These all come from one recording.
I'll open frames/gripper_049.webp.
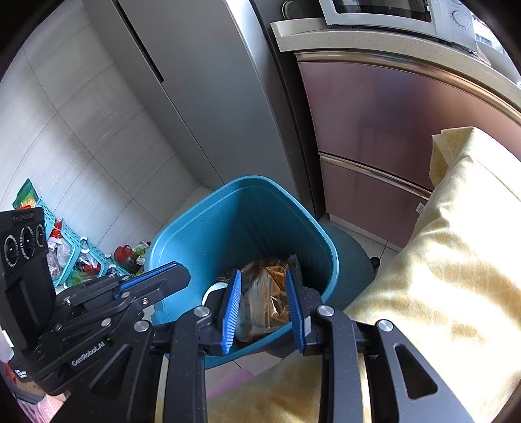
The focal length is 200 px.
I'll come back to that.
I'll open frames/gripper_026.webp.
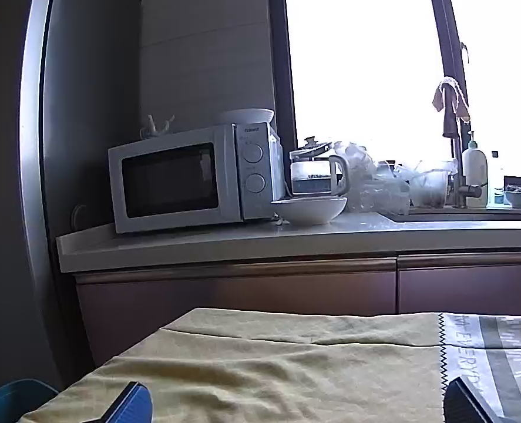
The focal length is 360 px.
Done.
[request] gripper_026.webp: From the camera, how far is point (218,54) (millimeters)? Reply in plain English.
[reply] Roughly 1260 mm.
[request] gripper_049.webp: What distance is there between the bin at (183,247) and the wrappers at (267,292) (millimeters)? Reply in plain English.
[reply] About 139 mm.
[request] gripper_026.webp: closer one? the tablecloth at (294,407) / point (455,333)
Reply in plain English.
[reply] The tablecloth at (294,407), by the look of it.
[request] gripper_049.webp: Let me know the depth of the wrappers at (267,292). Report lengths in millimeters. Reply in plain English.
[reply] Roughly 276 mm.
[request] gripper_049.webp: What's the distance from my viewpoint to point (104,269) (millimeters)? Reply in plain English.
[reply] Roughly 865 mm.
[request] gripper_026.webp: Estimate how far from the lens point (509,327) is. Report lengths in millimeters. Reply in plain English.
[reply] That's 336 mm.
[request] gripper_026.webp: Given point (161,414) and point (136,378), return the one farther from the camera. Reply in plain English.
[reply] Looks like point (136,378).
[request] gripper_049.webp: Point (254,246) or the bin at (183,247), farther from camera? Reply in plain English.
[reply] It would be point (254,246).
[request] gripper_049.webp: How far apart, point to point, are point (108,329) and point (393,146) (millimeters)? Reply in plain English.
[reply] Somewhere around 568 mm.
